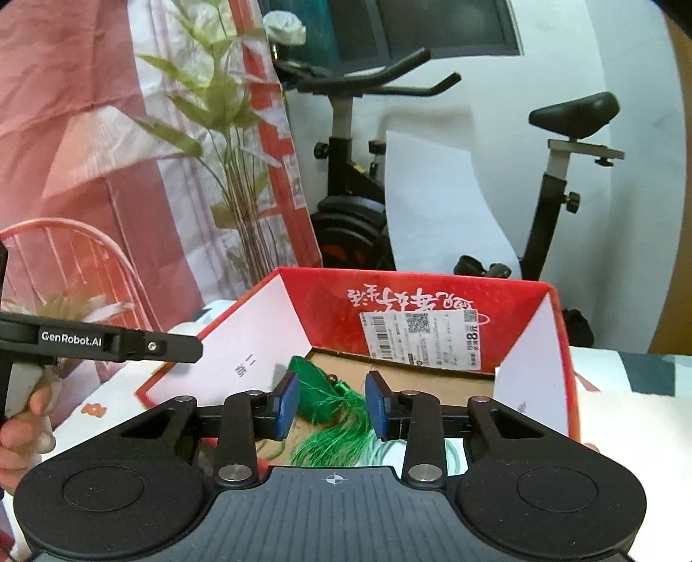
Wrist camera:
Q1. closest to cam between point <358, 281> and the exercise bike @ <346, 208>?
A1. Point <358, 281>

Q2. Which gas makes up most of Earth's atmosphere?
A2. Nitrogen

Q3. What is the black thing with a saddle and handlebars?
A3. An exercise bike

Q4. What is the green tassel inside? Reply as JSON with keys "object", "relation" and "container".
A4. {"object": "green tassel", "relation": "in", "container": "open box"}

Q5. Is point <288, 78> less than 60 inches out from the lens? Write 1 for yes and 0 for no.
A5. 1

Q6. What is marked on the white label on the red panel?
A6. The white label has barcodes, a QR code and small printed text on it.

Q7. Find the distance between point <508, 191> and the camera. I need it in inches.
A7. 34.5 inches

